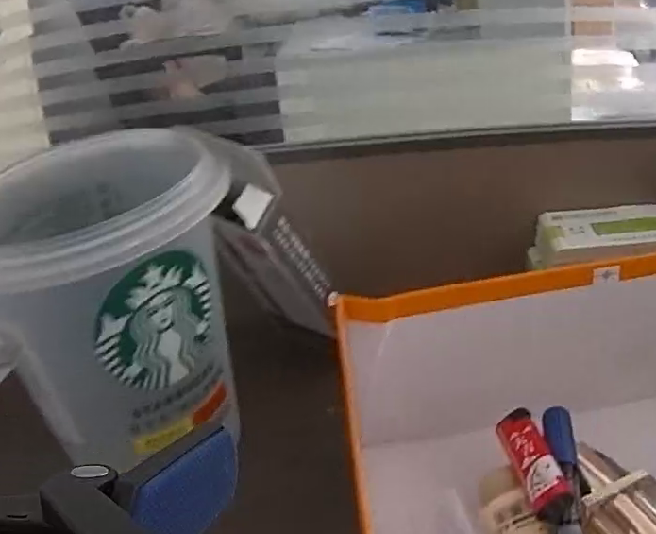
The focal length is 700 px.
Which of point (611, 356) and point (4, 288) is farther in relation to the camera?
point (611, 356)

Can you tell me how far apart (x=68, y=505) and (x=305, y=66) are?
39.9 centimetres

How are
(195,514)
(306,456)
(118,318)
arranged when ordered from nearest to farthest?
(195,514) < (118,318) < (306,456)

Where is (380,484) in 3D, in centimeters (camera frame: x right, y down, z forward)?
(2.7, 11.9, 37.4)

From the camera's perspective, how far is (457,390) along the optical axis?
0.38 m

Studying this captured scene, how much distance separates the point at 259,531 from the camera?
1.181 feet

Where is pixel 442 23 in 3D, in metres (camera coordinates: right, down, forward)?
(0.070, -0.157, 0.431)

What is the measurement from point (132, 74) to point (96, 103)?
0.04 meters

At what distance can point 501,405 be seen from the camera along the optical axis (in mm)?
389

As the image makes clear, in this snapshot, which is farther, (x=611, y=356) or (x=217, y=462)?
(x=611, y=356)

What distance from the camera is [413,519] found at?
1.143ft

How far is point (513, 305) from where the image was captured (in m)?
0.35

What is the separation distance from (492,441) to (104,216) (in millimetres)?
266

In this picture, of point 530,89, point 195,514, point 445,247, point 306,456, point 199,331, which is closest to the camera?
point 195,514

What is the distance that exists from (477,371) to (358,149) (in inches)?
6.91

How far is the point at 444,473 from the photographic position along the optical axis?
375 millimetres

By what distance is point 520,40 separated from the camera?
0.43 meters

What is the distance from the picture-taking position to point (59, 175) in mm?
395

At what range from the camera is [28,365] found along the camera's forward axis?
334 millimetres

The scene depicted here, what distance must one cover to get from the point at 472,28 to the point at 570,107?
0.290ft

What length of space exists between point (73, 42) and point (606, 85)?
37.0cm

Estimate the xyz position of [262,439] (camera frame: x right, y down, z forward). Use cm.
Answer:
(-4.2, 10.5, 42.3)

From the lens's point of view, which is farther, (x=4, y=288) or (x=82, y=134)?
(x=82, y=134)
